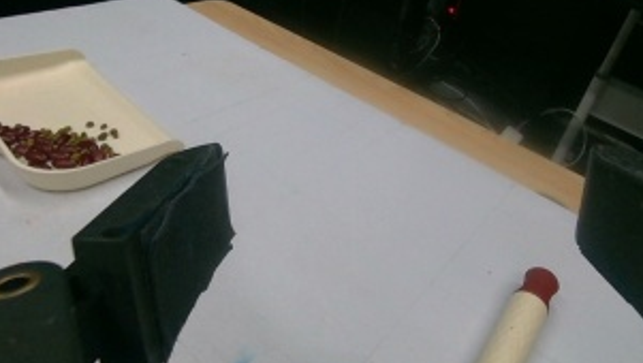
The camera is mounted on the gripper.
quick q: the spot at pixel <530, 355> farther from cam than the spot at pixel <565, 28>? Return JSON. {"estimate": false}
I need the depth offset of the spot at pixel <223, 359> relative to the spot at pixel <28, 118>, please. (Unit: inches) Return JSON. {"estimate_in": -5.2}
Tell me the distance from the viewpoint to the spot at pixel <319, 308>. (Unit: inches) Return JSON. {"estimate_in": 10.8}
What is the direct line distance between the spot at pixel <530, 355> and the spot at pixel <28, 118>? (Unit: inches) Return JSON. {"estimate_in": 15.5}
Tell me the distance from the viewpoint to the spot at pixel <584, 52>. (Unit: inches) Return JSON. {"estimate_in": 56.6}
